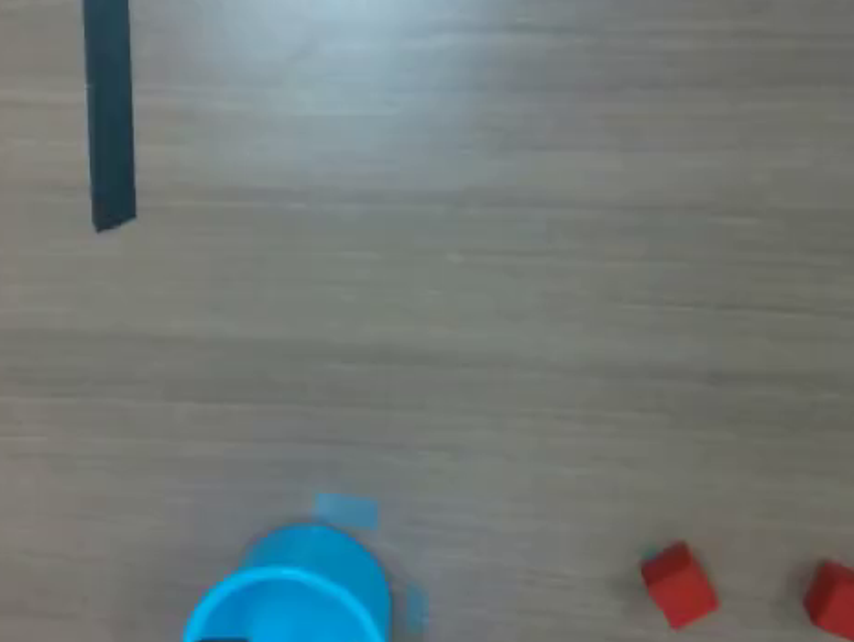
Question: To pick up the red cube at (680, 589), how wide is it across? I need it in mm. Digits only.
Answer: 26

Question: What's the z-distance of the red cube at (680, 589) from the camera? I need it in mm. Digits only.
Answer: 534

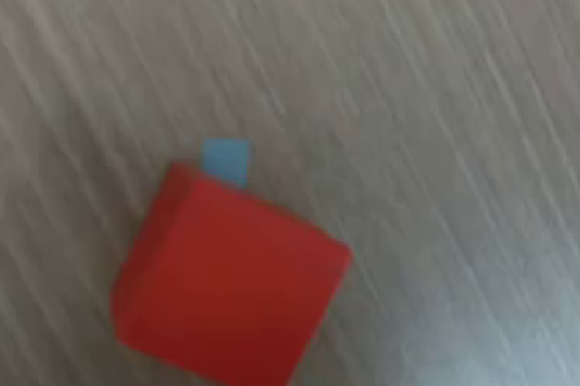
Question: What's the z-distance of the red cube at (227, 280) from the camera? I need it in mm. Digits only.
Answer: 131

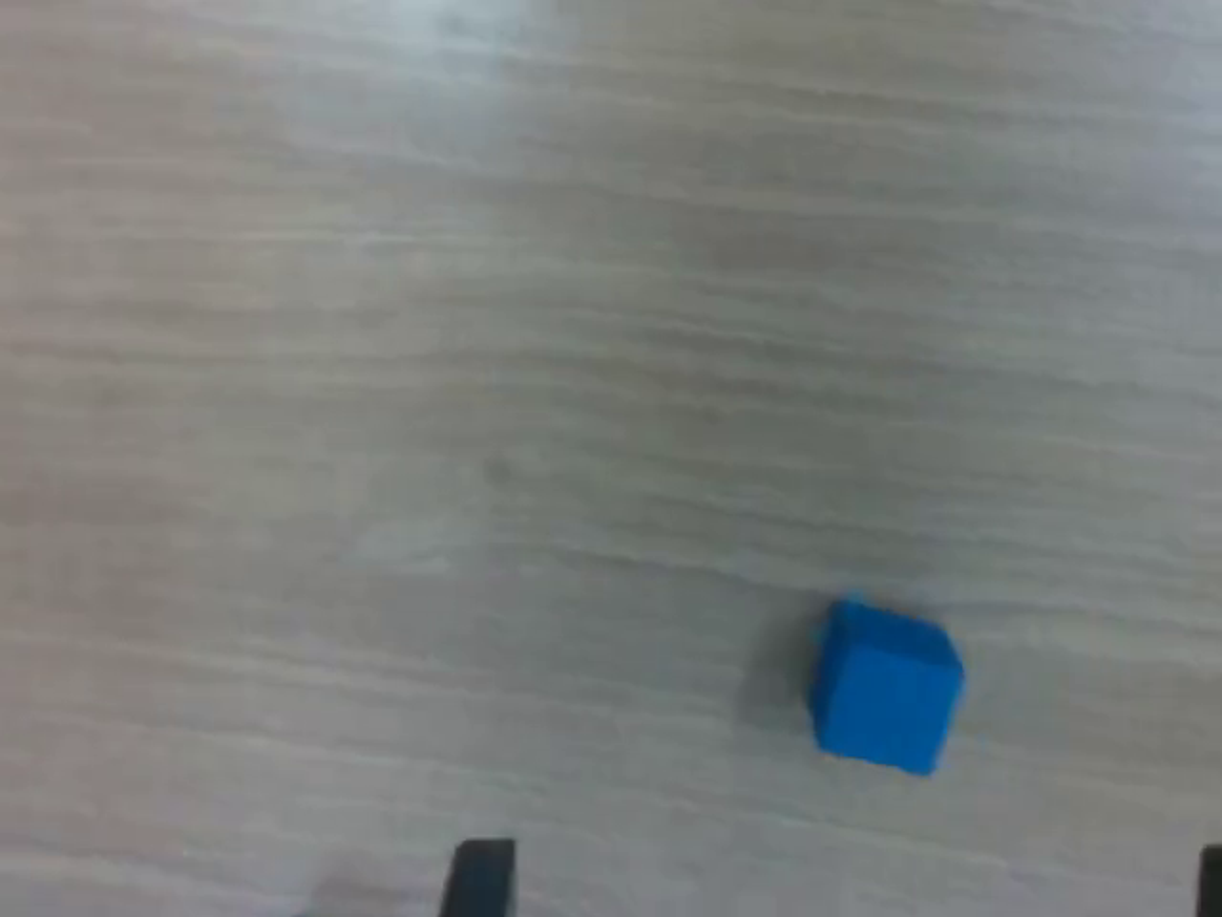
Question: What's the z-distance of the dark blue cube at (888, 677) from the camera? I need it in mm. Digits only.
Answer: 246

